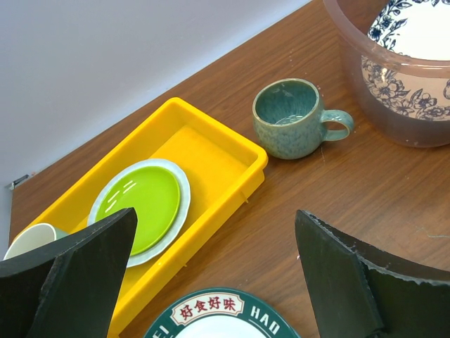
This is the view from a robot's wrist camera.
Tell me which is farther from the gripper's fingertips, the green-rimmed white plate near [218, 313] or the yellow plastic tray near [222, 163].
The yellow plastic tray.
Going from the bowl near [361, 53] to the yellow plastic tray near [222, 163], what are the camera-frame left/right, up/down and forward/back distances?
0.152 meters left; 0.112 meters down; 0.174 meters forward.
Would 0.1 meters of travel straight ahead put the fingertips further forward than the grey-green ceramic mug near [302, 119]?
Nope.
